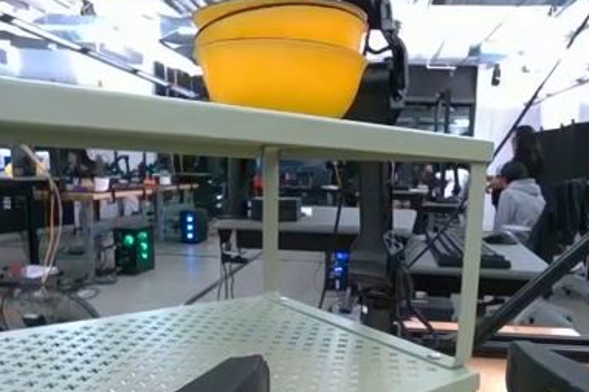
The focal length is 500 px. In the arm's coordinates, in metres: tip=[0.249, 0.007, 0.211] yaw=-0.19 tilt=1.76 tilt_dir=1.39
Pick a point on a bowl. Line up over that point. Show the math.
Bowl: at (282, 75)
Where the gripper would land: below the picture
Error right in the picture ≈ -0.049 m
Error up in the picture ≈ 0.222 m
Picture right, in the arm's axes = (cos(yaw), sin(yaw)) = (cos(-0.19), sin(-0.19)) = (0.982, -0.189)
Picture up, in the arm's axes = (-sin(yaw), cos(yaw)) = (0.189, 0.982)
Move = error right * picture right + error up * picture up = -0.049 * (0.982, -0.189) + 0.222 * (0.189, 0.982) = (-0.006, 0.227) m
Goal = tip + move = (0.249, 0.007) + (-0.006, 0.227) = (0.243, 0.234) m
Length of the move = sqrt((-0.006)^2 + 0.227^2) = 0.227 m
Lined up before the move (within 0.02 m)? 0.227 >= 0.02, so no
